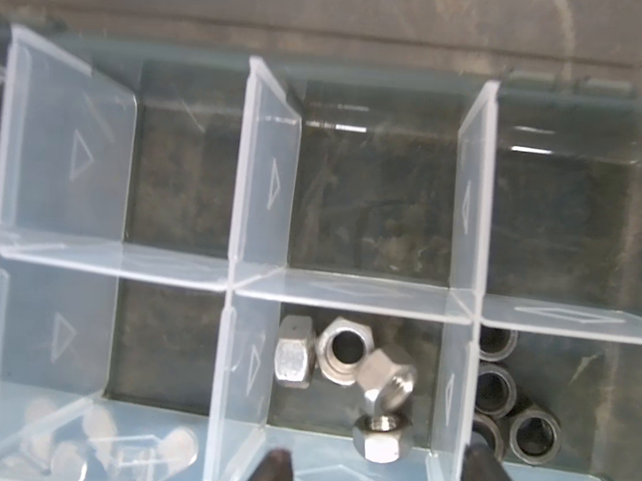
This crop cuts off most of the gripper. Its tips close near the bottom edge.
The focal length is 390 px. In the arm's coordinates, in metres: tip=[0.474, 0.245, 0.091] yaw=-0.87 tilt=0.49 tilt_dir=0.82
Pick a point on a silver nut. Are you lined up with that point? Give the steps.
Silver nut: pixel (384, 376)
Where the gripper would land: (387, 395)
Offset right in the image ≈ -0.001 m
Offset up in the image ≈ 0.007 m
Image right, in the arm's axes = (cos(yaw), sin(yaw)) = (cos(-0.87), sin(-0.87)) = (0.645, -0.764)
Image up, in the arm's axes = (-sin(yaw), cos(yaw)) = (0.764, 0.645)
Move = offset right * image right + offset up * image up = -0.001 * (0.645, -0.764) + 0.007 * (0.764, 0.645) = (0.005, 0.005) m
New position = tip + move = (0.474, 0.245) + (0.005, 0.005) = (0.479, 0.250) m
Distance to move = sqrt(0.005^2 + 0.005^2) = 0.007 m
Lined up (within 0.02 m)? 0.007 < 0.02, so yes
